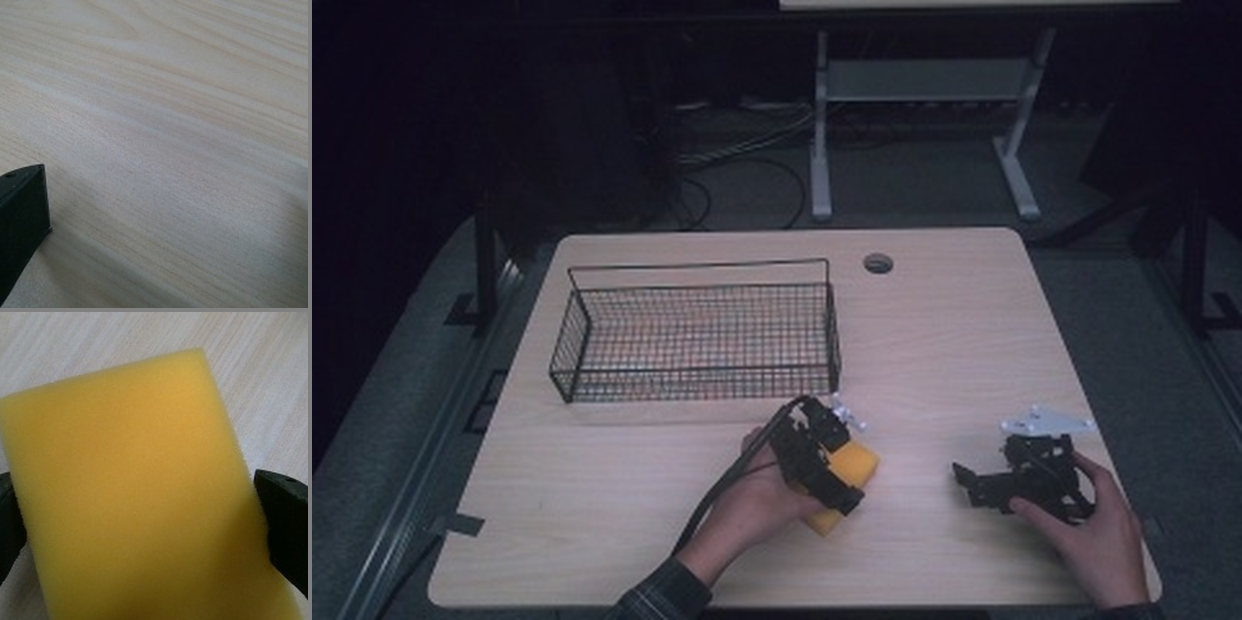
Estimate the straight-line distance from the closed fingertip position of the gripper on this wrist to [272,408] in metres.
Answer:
0.071

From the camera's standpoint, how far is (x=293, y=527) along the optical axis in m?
0.081

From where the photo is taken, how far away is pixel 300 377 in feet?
0.459

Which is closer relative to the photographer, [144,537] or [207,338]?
[144,537]

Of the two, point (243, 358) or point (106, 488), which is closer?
point (106, 488)

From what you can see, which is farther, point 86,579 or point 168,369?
point 168,369

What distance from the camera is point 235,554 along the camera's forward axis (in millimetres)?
85

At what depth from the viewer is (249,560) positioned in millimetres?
86

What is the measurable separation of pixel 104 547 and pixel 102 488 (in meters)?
0.016

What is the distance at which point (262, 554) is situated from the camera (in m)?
0.088

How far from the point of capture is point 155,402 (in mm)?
83

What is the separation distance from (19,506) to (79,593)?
0.096ft

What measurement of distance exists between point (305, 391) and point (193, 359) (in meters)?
0.067

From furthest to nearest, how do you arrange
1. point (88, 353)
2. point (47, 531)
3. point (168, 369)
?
point (88, 353), point (168, 369), point (47, 531)

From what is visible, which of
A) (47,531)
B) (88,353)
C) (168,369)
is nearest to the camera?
(47,531)

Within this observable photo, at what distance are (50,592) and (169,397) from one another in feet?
0.218

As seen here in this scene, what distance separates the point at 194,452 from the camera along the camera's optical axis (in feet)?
0.275

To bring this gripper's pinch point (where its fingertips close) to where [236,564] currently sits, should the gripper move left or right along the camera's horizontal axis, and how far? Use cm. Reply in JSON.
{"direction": "right", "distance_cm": 3.0}

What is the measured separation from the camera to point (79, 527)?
74 millimetres

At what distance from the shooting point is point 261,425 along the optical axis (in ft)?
0.430

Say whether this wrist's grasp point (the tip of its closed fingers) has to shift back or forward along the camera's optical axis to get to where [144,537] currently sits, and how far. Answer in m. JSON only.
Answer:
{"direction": "back", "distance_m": 0.036}

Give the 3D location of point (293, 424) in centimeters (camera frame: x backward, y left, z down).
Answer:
(-13.5, -6.2, -1.9)

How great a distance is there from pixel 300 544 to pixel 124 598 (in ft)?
0.160

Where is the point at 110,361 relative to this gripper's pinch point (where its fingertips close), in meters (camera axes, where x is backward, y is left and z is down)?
(-0.006, 0.012, -0.053)

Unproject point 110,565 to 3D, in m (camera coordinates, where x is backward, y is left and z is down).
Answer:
(-0.075, 0.012, 0.027)

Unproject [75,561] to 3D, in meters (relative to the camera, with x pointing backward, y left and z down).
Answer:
(-0.073, 0.021, 0.026)

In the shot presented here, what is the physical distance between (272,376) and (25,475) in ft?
0.388
